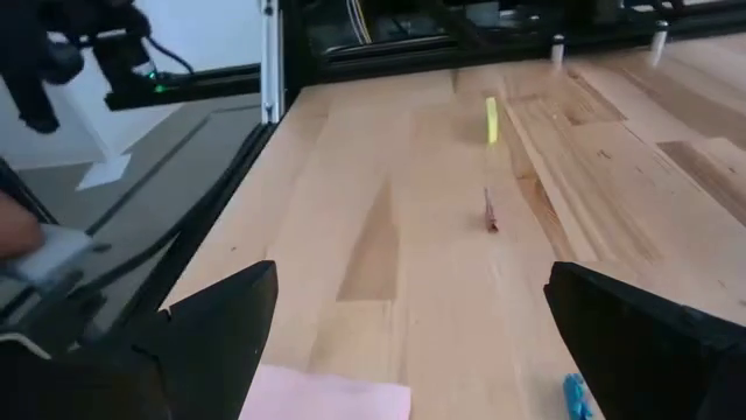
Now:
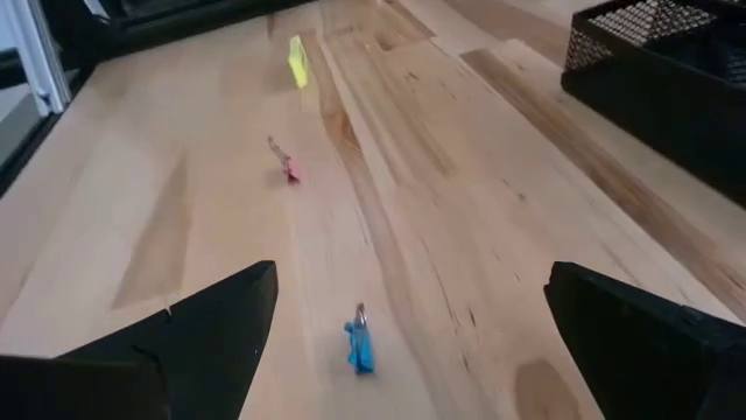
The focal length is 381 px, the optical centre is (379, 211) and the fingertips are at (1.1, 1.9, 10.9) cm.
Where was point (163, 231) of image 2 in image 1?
[375, 245]
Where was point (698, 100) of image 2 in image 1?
out of view
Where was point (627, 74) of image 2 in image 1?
out of view
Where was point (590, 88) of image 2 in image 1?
out of view
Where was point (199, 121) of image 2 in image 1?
[397, 155]
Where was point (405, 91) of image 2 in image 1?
[598, 169]
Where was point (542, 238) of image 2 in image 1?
out of view
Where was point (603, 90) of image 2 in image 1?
out of view
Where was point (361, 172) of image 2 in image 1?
[560, 237]
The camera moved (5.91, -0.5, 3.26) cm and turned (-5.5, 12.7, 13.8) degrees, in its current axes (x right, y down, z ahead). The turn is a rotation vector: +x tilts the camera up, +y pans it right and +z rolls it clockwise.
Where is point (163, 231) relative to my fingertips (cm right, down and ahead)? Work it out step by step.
Same point in image 1: (375, 245)
Lens distortion: small
Corrected for the turn = (375, 245) rotated by (5.5, -12.7, -13.8) degrees = (294, 219)
Disparity in x = 294 − 163 = 131 px
Pixels from centre = 294 − 379 = -85 px
Depth = (focal length × move right − pixels from centre × move ahead) / disparity = (381 × 5.91 − (-85) × 3.26) / 131 = (2251.71 − (-277.1)) / 131 = 2528.81 / 131 = 19.3 cm
Right of the camera ≈ -11.1 cm
Down from the camera ≈ 1.0 cm
From the fingertips = (right, down, depth) − fingertips = (-11.1, 1.0, 19.3) − (1.1, 1.9, 10.9) = (-12.2, -0.9, 8.4) cm
Between the fingers? no
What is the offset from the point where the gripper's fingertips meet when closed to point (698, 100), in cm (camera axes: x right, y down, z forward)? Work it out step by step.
Same point in image 1: out of view, so can't triangulate
Depth ≈ 14.4 cm
Right of the camera = (x − centre x) × depth / focal length = (698 − 379) × 14.4 / 381 = 12.1 cm
Down from the camera = (y − centre y) × depth / focal length = (100 − 211) × 14.4 / 381 = -4.2 cm
From the fingertips = (right, down, depth) − fingertips = (12.1, -4.2, 14.4) − (1.1, 1.9, 10.9) = (11.0, -6.1, 3.5) cm
Between the fingers? no
